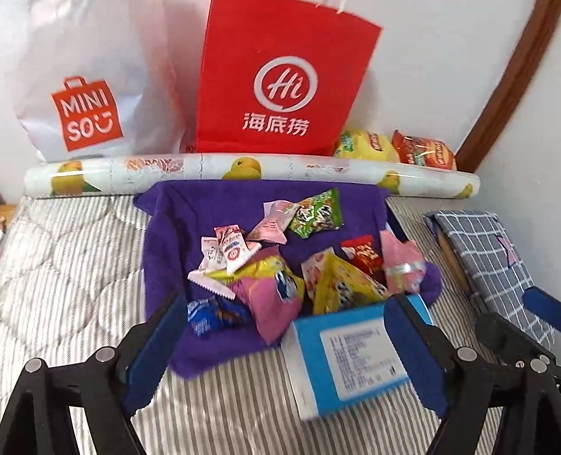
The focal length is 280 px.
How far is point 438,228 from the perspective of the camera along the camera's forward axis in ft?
1.44

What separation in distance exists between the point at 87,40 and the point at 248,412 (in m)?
0.41

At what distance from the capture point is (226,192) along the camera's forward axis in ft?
1.21

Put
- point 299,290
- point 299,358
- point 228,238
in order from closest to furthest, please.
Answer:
point 299,358 < point 299,290 < point 228,238

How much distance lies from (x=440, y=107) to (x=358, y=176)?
34.7cm

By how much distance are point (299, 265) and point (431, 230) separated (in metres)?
0.27

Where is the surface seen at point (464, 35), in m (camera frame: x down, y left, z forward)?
(-0.401, -0.384, 0.390)

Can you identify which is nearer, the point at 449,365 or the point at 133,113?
the point at 449,365

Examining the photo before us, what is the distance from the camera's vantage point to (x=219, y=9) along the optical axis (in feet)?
0.80

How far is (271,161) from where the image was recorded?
378 mm

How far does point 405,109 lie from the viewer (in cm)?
53.9

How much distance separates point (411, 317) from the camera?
91 mm

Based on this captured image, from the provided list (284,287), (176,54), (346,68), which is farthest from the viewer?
(176,54)

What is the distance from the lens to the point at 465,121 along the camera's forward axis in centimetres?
58.7

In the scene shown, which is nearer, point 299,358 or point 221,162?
point 299,358

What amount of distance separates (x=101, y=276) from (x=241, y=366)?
7.29 inches

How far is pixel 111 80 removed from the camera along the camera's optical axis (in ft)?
0.81

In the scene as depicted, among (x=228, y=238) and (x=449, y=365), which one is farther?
(x=228, y=238)

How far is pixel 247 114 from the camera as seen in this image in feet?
1.21

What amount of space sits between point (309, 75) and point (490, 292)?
1.382 feet

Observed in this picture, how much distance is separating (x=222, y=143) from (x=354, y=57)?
0.23 metres

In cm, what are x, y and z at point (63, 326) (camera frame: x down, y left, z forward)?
(10.7, 23.0, 22.0)

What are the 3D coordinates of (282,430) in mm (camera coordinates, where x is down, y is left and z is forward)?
(191, -1, 216)
